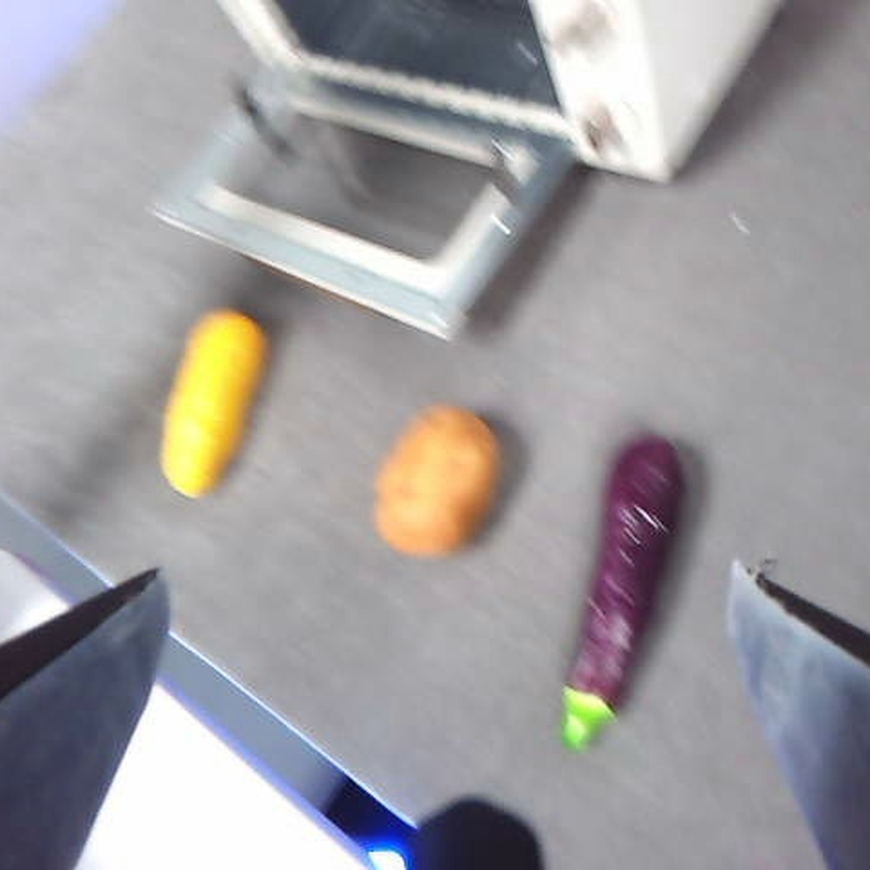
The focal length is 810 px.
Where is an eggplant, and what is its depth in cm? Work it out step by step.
Pixel: (628, 560)
Opposite edges: (589, 586), (658, 601)
Size in pixels = sqrt((658 - 589)^2 + (601 - 586)^2) = 71 px
Real size ≈ 3.6 cm
Depth = focal length * real size / size in pixels = 810 * 3.6 / 71 = 41.1 cm
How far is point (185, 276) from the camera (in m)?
0.660
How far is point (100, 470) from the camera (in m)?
0.609
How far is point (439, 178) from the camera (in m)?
0.614
